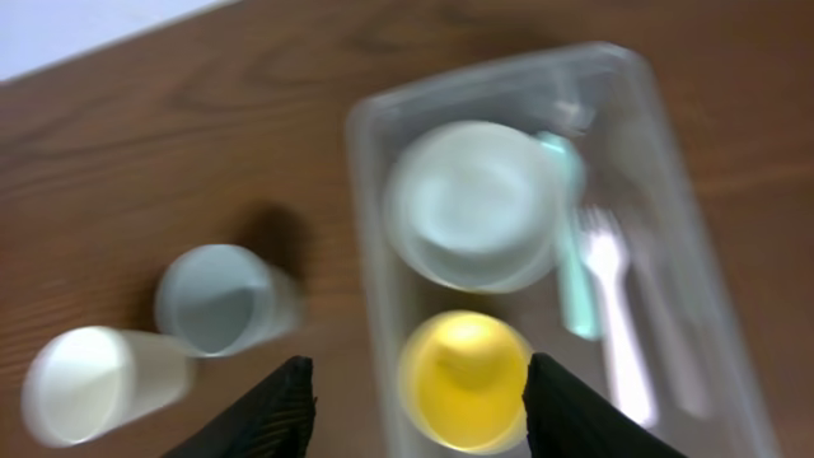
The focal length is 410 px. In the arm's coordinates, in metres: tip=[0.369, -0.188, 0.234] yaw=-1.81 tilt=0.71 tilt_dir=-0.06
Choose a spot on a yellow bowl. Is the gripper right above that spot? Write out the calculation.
Yellow bowl: pixel (464, 354)
Going straight down, the gripper lands at: (448, 349)
Error right in the image ≈ 0.010 m
Error up in the image ≈ -0.004 m
Image right, in the arm's axes = (cos(yaw), sin(yaw)) = (cos(-1.81), sin(-1.81)) = (-0.237, -0.972)
Image up, in the arm's axes = (-sin(yaw), cos(yaw)) = (0.972, -0.237)
Move = error right × image right + error up × image up = 0.010 × (-0.237, -0.972) + (-0.004) × (0.972, -0.237) = (-0.006, -0.009) m
Target = tip + move = (0.369, -0.188) + (-0.006, -0.009) = (0.363, -0.197) m
Length of the move = √((-0.006)² + (-0.009)²) = 0.011 m
Lined up (within 0.02 m)? 0.011 < 0.02, so yes
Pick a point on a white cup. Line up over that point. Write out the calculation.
White cup: pixel (108, 373)
Going straight down, the gripper lands at: (448, 349)
Error right in the image ≈ -0.275 m
Error up in the image ≈ -0.026 m
Image right, in the arm's axes = (cos(yaw), sin(yaw)) = (cos(-1.81), sin(-1.81)) = (-0.237, -0.972)
Image up, in the arm's axes = (-sin(yaw), cos(yaw)) = (0.972, -0.237)
Move = error right × image right + error up × image up = -0.275 × (-0.237, -0.972) + (-0.026) × (0.972, -0.237) = (0.040, 0.273) m
Target = tip + move = (0.369, -0.188) + (0.040, 0.273) = (0.409, 0.085) m
Length of the move = √(0.040² + 0.273²) = 0.276 m
Lined up to begin with (within 0.02 m)? 0.276 ≥ 0.02, so no
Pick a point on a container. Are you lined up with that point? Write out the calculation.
Container: pixel (575, 90)
Going straight down, the gripper lands at: (448, 349)
Error right in the image ≈ 0.087 m
Error up in the image ≈ 0.167 m
Image right, in the arm's axes = (cos(yaw), sin(yaw)) = (cos(-1.81), sin(-1.81)) = (-0.237, -0.972)
Image up, in the arm's axes = (-sin(yaw), cos(yaw)) = (0.972, -0.237)
Move = error right × image right + error up × image up = 0.087 × (-0.237, -0.972) + 0.167 × (0.972, -0.237) = (0.142, -0.124) m
Target = tip + move = (0.369, -0.188) + (0.142, -0.124) = (0.511, -0.312) m
Length of the move = √(0.142² + (-0.124)²) = 0.189 m
Lined up (within 0.02 m)? 0.189 ≥ 0.02, so no
